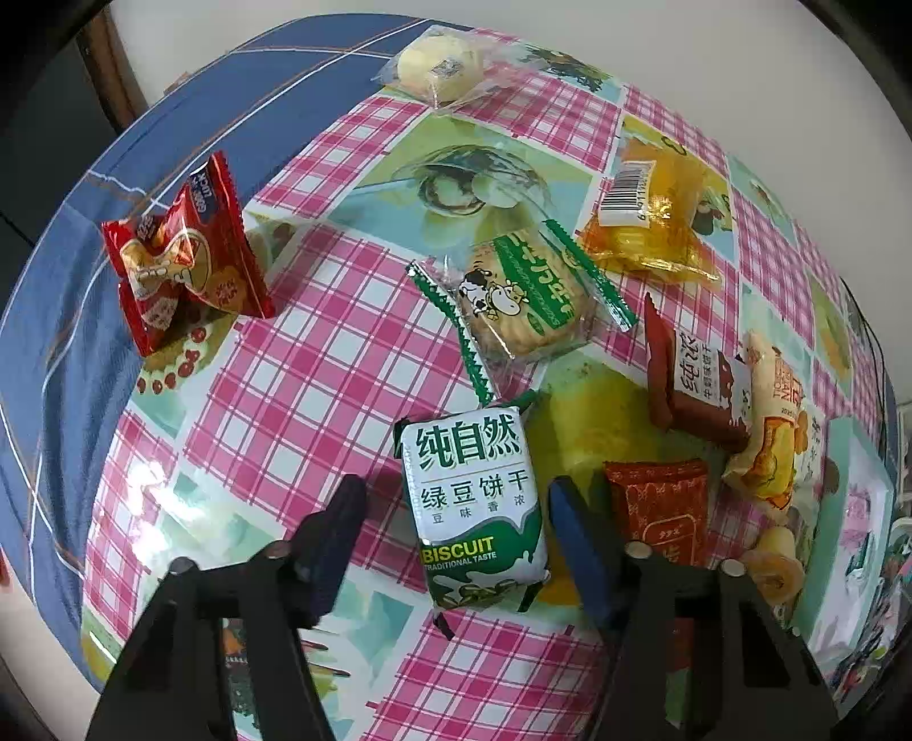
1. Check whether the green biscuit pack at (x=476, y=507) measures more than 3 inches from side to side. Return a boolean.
false
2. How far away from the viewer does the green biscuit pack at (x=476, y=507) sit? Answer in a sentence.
The photo places the green biscuit pack at (x=476, y=507) at a depth of 4.0 inches.
